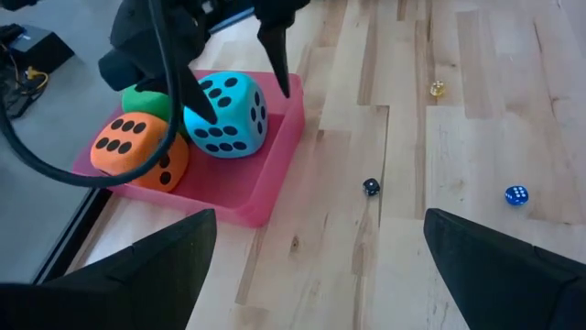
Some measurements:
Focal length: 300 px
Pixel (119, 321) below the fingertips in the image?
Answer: Yes.
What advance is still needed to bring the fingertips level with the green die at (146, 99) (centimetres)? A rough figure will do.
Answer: About 28 cm along the axis.
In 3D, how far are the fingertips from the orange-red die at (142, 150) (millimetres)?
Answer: Distance is 289 mm.
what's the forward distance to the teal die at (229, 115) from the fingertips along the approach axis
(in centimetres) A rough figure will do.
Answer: Estimated 23 cm.
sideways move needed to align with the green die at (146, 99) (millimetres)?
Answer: 200 mm left, more or less.
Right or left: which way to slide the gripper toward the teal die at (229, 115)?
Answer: Looks like left.
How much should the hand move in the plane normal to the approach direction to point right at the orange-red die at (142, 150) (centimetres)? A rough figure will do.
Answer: The gripper should go 18 cm left and 4 cm down.
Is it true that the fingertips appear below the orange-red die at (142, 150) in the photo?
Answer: Yes.
